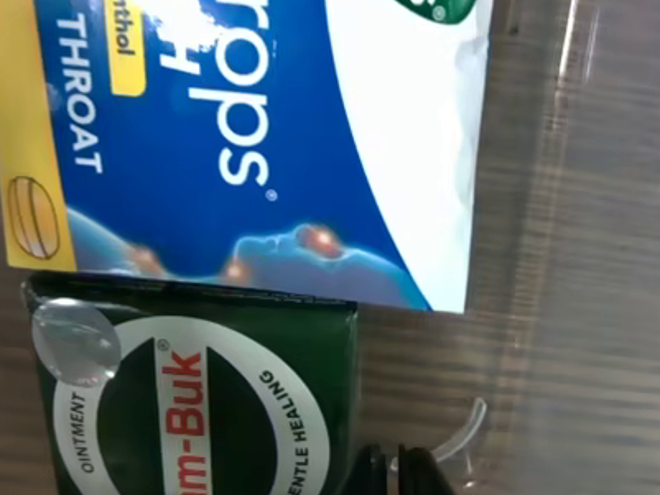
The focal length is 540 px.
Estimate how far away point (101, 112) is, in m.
0.081
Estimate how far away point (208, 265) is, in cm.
8.9
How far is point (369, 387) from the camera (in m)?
0.135
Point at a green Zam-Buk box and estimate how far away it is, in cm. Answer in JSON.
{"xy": [199, 379], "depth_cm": 9.8}
